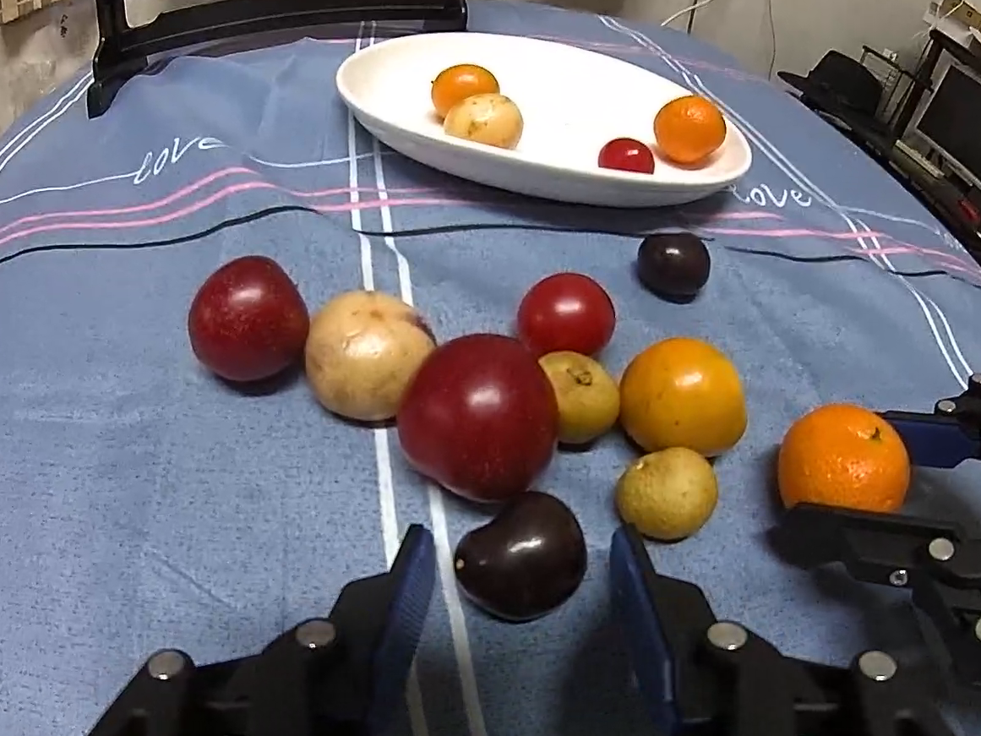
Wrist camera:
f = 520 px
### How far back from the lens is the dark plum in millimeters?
It's roughly 110 mm from the lens.

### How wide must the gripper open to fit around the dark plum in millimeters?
I'd say 30 mm.

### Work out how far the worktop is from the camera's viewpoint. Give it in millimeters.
I'd estimate 116 mm.

